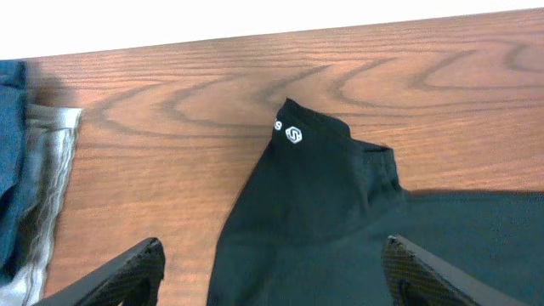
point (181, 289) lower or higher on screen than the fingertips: lower
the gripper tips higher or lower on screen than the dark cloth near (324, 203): lower
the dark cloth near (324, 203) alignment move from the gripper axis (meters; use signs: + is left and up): -0.052, -0.100
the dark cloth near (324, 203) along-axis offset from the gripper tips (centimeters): 16.3
